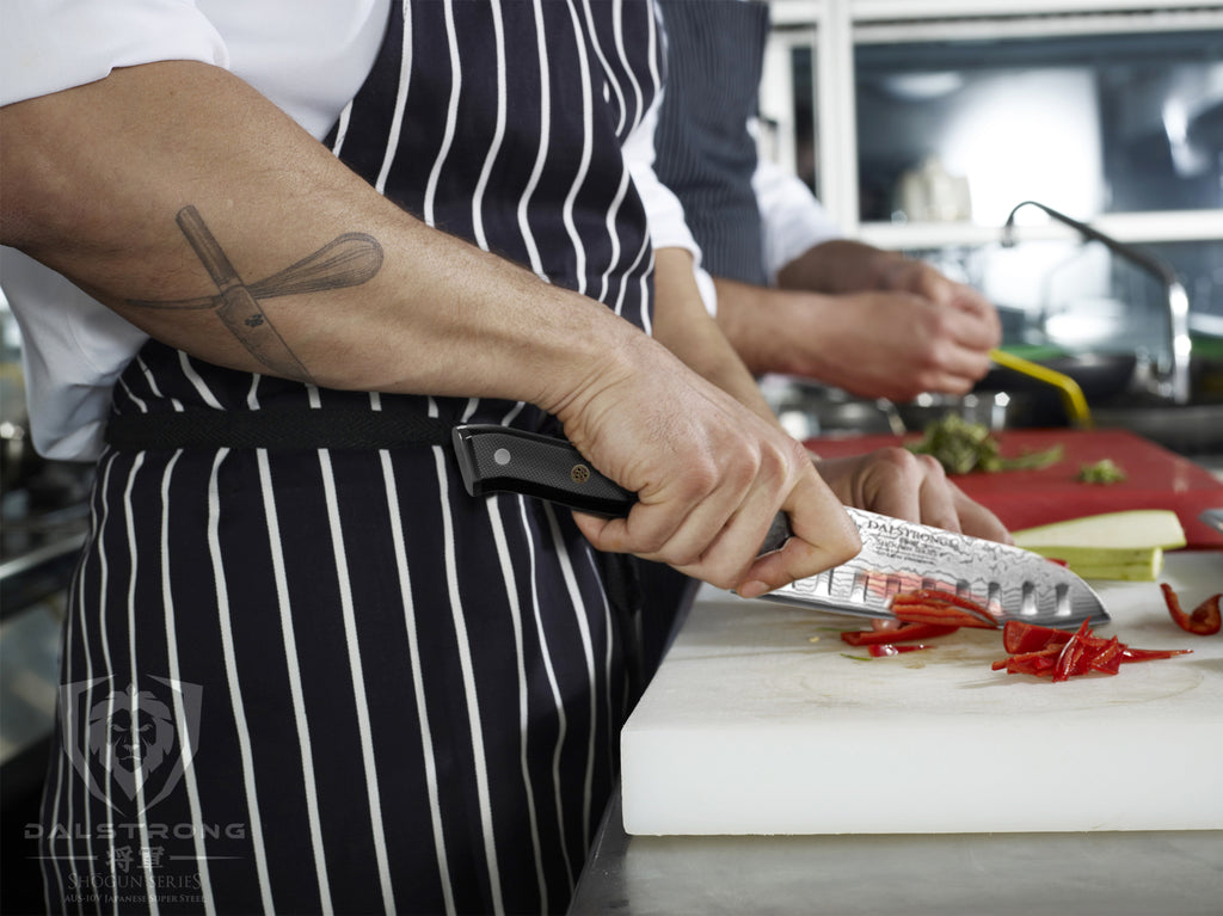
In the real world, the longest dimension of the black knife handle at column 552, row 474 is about 141 mm.
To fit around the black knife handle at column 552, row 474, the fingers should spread 24 mm.
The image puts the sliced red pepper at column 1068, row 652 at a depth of 737 mm.
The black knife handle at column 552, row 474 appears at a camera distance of 768 mm.
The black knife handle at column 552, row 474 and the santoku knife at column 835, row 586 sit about 143 mm from each other.
